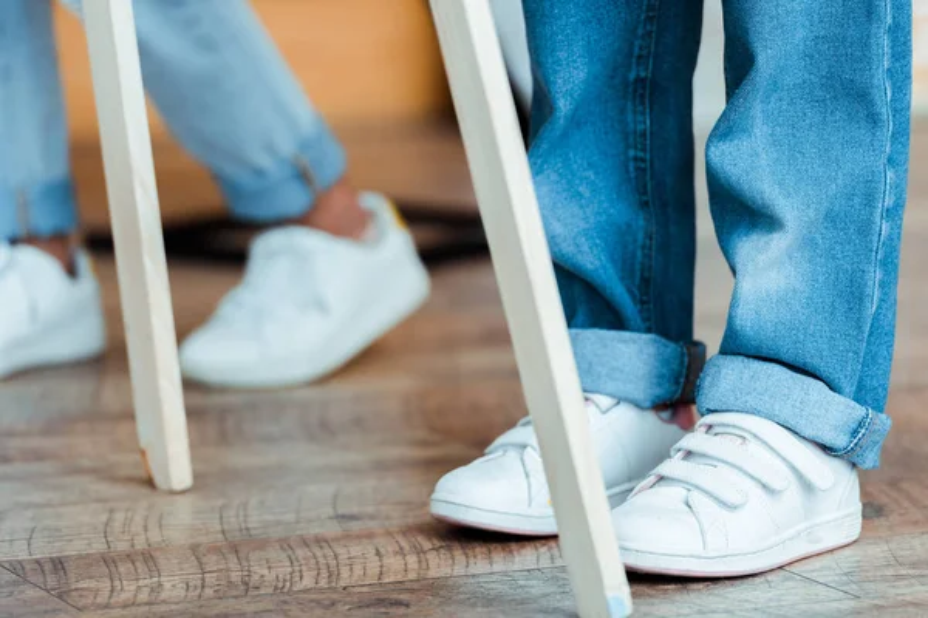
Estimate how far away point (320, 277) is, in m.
3.10
